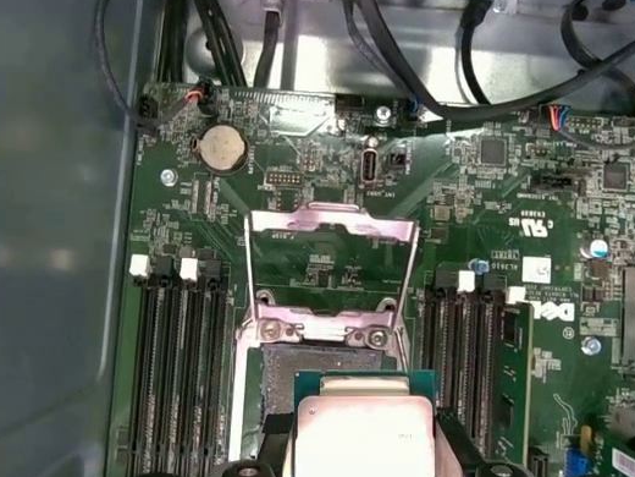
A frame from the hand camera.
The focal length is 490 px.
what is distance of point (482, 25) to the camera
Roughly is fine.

24 centimeters

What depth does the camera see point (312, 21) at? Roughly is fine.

24 centimeters

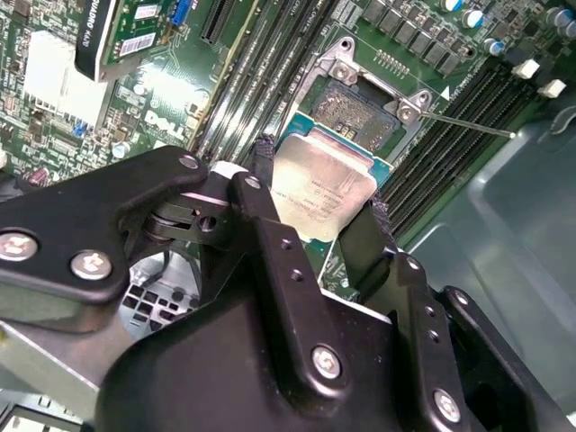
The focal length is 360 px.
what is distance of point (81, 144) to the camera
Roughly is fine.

24 centimeters

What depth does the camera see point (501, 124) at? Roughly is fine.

21 centimeters

